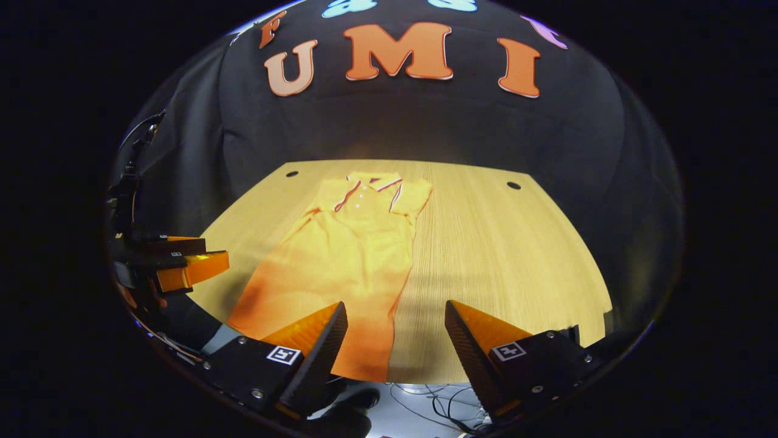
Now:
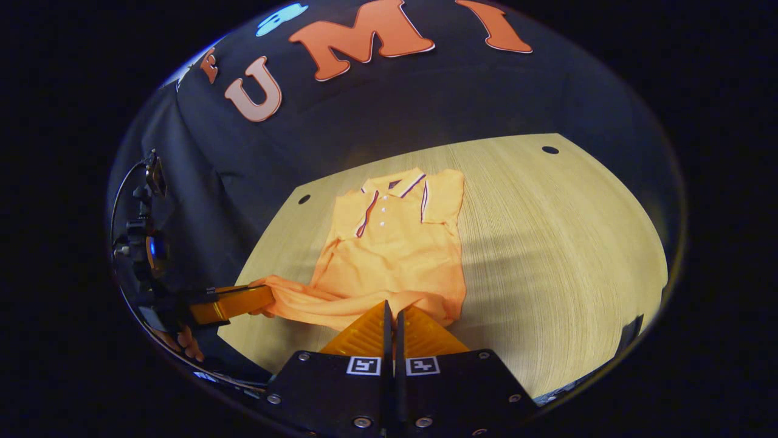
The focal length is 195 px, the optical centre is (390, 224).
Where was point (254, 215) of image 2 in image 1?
[240, 177]
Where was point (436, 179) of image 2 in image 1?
[410, 184]
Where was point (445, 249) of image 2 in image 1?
[402, 233]
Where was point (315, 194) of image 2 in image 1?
[303, 172]
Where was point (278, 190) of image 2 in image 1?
[270, 160]
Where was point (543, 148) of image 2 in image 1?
[508, 183]
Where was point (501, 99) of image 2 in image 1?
[489, 135]
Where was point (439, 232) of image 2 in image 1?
[401, 220]
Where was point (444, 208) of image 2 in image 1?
[410, 205]
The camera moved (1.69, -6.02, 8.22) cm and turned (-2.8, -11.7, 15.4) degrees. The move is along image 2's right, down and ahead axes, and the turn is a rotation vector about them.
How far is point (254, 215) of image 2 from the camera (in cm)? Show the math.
In image 1: (240, 177)
Lens distortion: too large to triangulate
Depth by eye ≈ 76.0 cm
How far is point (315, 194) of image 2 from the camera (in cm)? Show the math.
In image 1: (303, 172)
Lens distortion: too large to triangulate
Depth by eye ≈ 64.9 cm
